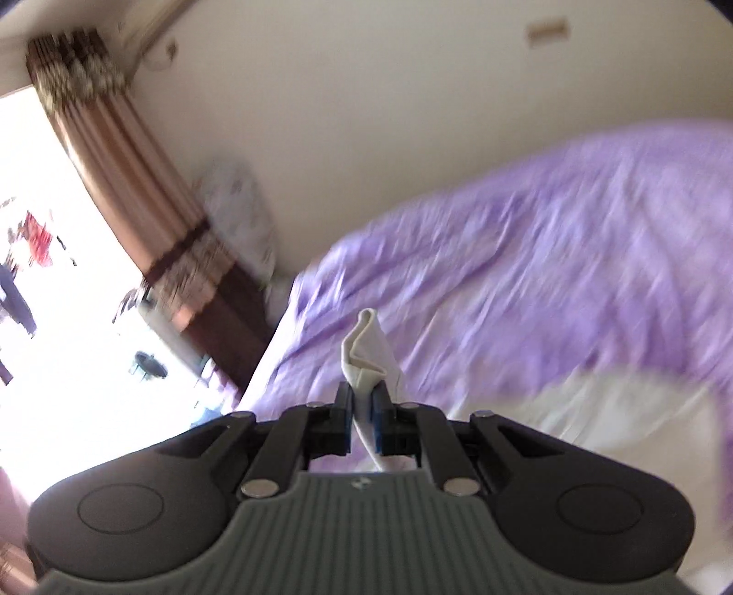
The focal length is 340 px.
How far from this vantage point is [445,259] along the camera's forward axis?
2.346 feet

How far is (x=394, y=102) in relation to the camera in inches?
57.64

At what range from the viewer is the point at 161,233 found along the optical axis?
1425 millimetres

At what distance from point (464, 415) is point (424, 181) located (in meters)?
1.490

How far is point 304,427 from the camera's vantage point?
83mm

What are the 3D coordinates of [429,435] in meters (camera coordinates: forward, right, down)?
(0.078, 0.016, 0.031)

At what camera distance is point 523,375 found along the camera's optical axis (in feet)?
1.395

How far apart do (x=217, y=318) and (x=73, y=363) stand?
1.333 m

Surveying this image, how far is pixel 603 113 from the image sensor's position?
1.182m

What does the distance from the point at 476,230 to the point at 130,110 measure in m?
1.940

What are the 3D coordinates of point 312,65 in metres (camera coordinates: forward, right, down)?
(1.398, -0.250, -1.226)

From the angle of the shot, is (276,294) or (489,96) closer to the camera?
(489,96)

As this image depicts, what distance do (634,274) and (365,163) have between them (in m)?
1.499

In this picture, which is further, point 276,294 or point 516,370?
point 276,294

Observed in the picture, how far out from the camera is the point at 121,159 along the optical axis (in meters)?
1.282

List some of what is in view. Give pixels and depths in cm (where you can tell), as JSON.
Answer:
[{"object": "patterned pillow", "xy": [238, 211], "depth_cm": 177.2}, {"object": "bright window", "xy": [46, 275]}, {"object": "shirt", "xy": [367, 343], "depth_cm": 15.1}]

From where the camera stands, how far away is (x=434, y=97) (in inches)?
55.50

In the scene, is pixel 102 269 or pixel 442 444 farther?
pixel 102 269
